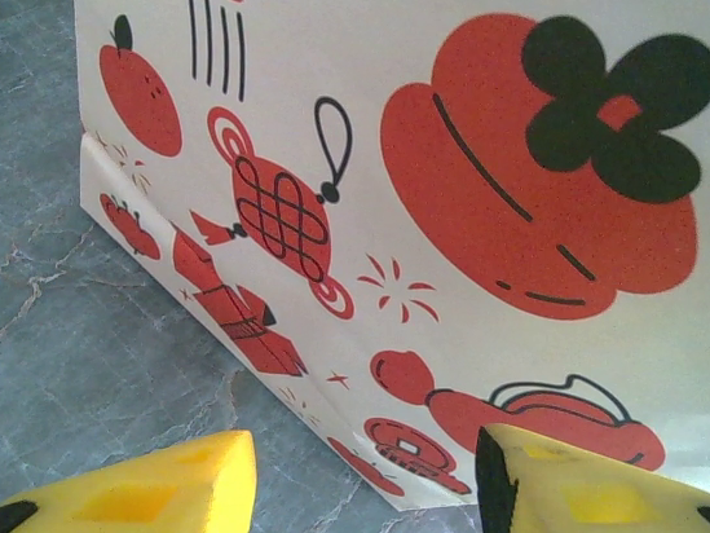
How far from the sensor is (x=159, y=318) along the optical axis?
23.7 cm

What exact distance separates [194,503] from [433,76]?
79 mm

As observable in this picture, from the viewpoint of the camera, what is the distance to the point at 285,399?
9.12 inches

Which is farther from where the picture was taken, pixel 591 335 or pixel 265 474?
pixel 265 474

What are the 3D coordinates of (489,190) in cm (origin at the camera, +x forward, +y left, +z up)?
(9.9, -2.6, 1.5)

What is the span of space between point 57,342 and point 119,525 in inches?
7.23

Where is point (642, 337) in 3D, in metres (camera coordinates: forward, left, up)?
(0.100, -0.057, -0.014)

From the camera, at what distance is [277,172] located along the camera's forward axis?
13.1 cm

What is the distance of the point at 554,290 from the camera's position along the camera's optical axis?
0.341 feet

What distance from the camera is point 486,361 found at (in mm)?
128

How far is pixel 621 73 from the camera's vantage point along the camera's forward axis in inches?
3.01

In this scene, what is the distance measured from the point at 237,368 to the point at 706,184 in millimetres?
207

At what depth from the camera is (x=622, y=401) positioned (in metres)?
0.11

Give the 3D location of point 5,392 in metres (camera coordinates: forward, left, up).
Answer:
(0.201, 0.139, -0.050)

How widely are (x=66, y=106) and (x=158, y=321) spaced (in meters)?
0.12

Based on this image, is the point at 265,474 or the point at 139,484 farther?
the point at 265,474

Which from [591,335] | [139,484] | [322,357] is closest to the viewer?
[139,484]

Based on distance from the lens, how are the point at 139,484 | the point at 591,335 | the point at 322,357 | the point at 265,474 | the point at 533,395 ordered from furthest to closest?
the point at 265,474
the point at 322,357
the point at 533,395
the point at 591,335
the point at 139,484

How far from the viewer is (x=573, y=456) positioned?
76 millimetres

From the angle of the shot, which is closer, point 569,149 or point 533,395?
point 569,149

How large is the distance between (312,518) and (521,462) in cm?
18.2

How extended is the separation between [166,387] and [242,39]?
0.17 m

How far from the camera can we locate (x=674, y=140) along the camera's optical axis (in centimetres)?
7.8
